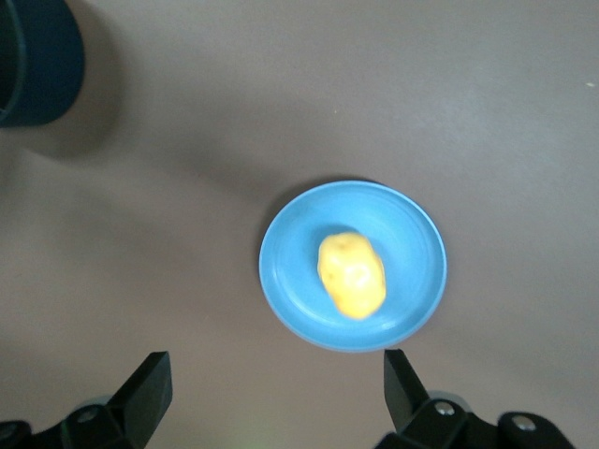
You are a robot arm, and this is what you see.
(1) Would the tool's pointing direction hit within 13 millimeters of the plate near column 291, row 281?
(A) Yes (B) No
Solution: B
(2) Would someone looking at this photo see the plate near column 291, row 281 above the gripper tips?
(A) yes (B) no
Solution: A
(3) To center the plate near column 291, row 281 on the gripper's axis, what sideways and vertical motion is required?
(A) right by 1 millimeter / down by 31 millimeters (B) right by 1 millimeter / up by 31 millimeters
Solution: A
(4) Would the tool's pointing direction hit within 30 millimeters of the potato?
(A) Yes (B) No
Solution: B
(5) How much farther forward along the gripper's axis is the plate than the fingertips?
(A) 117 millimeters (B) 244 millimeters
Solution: B
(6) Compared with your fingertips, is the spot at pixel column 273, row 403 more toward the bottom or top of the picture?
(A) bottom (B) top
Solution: A
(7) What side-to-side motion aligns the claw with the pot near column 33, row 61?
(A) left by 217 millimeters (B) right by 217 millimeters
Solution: A
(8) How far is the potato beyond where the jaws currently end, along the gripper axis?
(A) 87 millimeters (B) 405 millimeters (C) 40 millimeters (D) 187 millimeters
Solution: D
